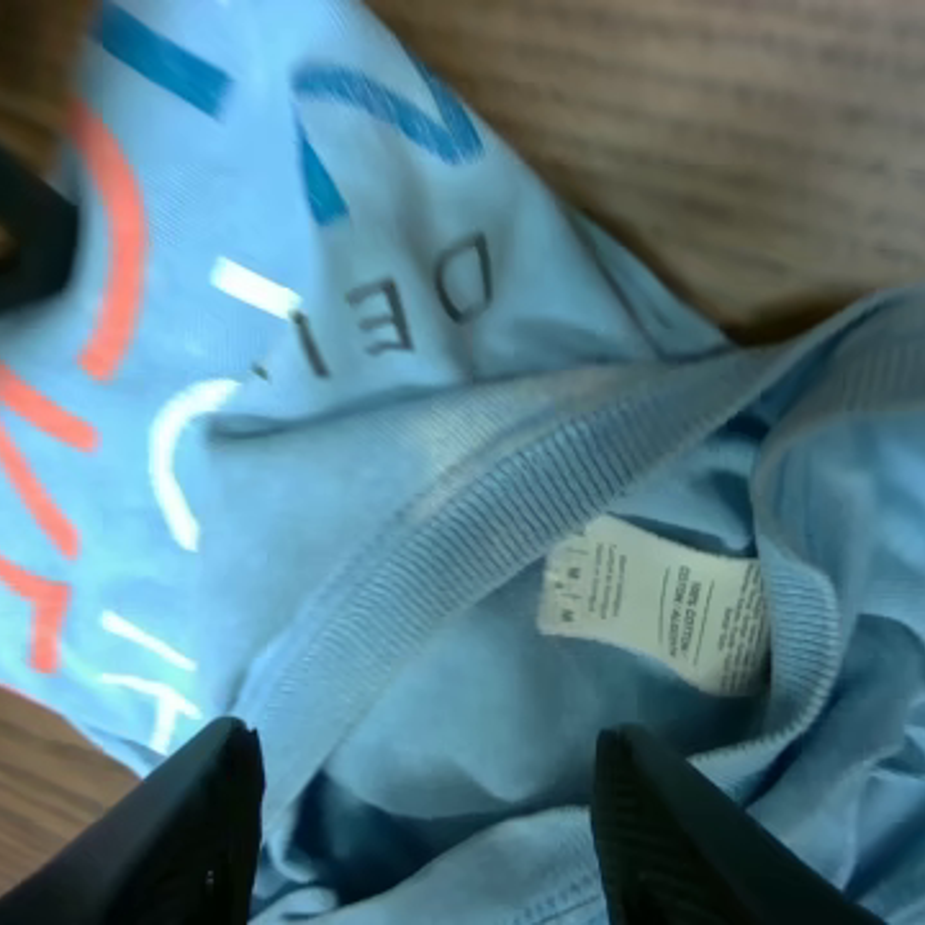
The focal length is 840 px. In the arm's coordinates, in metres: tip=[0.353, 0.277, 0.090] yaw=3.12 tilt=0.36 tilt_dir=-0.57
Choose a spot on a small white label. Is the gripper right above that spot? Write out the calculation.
Small white label: pixel (646, 594)
Where the gripper would land: (562, 515)
Offset right in the picture ≈ 0.020 m
Offset up in the picture ≈ -0.006 m
Picture right, in the arm's axes = (cos(yaw), sin(yaw)) = (cos(3.12), sin(3.12)) = (-1.000, 0.022)
Picture up, in the arm's axes = (-sin(yaw), cos(yaw)) = (-0.022, -1.000)
Move = offset right * picture right + offset up * picture up = 0.020 * (-1.000, 0.022) + (-0.006) * (-0.022, -1.000) = (-0.020, 0.006) m
Goal = tip + move = (0.353, 0.277) + (-0.020, 0.006) = (0.333, 0.283) m
Distance to move = sqrt((-0.020)^2 + 0.006^2) = 0.021 m
Lined up (within 0.02 m)? 0.021 >= 0.02, so no
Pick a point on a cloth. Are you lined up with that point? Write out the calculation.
Cloth: pixel (355, 376)
Where the gripper would land: (562, 515)
Offset right in the picture ≈ -0.035 m
Offset up in the picture ≈ 0.034 m
Picture right, in the arm's axes = (cos(yaw), sin(yaw)) = (cos(3.12), sin(3.12)) = (-1.000, 0.022)
Picture up, in the arm's axes = (-sin(yaw), cos(yaw)) = (-0.022, -1.000)
Move = offset right * picture right + offset up * picture up = -0.035 * (-1.000, 0.022) + 0.034 * (-0.022, -1.000) = (0.034, -0.035) m
Goal = tip + move = (0.353, 0.277) + (0.034, -0.035) = (0.387, 0.242) m
Distance to move = sqrt(0.034^2 + (-0.035)^2) = 0.049 m
Lined up (within 0.02 m)? 0.049 >= 0.02, so no
